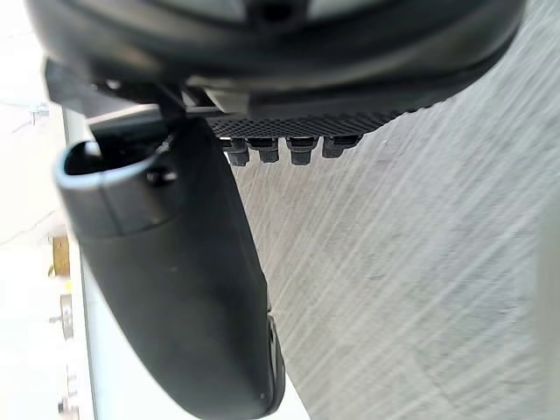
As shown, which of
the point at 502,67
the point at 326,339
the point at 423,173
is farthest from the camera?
the point at 326,339

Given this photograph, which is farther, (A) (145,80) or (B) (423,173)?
(B) (423,173)

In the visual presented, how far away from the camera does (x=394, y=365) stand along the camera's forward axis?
2.503ft

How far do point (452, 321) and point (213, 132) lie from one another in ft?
2.485

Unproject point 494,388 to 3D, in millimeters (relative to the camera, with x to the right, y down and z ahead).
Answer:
(458, 385, 569)

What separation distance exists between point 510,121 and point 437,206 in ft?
0.715

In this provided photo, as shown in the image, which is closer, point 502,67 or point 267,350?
point 267,350

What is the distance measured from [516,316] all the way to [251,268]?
0.701 m

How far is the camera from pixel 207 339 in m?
0.055

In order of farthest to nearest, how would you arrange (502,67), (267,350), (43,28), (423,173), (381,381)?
(381,381) > (423,173) > (502,67) > (267,350) > (43,28)

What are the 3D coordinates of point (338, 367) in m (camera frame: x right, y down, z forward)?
(0.189, 0.553, 0.945)

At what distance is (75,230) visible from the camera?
4.6 cm

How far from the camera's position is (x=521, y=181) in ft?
1.689

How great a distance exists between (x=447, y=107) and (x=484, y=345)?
541 millimetres

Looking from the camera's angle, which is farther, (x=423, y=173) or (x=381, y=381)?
(x=381, y=381)

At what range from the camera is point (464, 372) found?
61.6cm

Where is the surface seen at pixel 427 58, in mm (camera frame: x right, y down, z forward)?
(25, -27, 47)

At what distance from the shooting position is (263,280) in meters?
0.070

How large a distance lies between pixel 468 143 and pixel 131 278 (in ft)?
2.315

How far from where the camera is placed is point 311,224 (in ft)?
3.304

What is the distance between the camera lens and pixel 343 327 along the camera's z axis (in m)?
0.910

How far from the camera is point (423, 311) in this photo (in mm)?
685

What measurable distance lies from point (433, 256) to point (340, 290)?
34.4 centimetres
